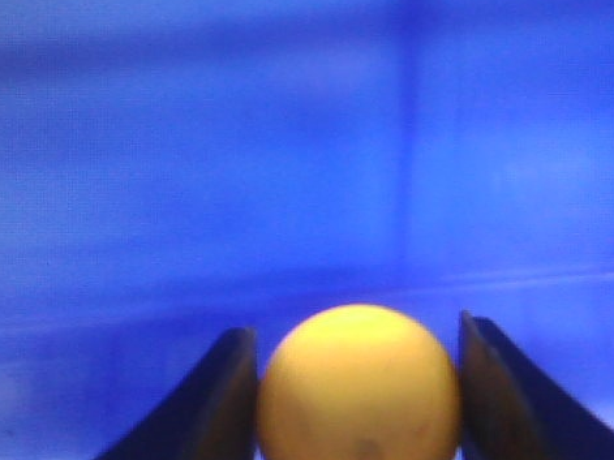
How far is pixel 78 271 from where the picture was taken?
0.189 meters

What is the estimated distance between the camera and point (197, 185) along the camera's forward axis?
0.148m

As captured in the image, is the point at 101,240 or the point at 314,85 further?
the point at 101,240

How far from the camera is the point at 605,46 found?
11.1 cm

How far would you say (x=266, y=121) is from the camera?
126 mm

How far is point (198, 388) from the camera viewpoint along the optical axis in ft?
0.303

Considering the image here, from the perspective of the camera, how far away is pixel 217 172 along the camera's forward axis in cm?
14.3

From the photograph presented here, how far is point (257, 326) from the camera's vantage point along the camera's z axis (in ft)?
0.691

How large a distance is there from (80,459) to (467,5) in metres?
0.172

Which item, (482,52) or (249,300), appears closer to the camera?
(482,52)

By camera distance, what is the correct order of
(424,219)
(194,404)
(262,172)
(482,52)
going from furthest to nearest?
(424,219) → (262,172) → (482,52) → (194,404)

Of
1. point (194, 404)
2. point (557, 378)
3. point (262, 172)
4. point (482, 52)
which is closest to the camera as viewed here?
point (194, 404)

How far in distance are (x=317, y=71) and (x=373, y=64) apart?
0.40 inches

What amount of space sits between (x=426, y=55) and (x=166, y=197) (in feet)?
0.233

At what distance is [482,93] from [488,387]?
0.187ft

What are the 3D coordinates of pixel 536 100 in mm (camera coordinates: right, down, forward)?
(46, -26, 124)

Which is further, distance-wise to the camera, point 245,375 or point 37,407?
point 37,407

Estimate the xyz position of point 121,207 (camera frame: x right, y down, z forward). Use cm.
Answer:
(-4.4, -0.5, 15.5)

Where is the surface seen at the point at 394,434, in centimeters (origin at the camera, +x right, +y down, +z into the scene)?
(1.5, 3.4, 10.9)

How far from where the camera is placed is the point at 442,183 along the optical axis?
0.152 m

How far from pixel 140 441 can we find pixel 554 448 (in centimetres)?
4.9

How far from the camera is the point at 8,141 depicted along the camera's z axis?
0.129 meters
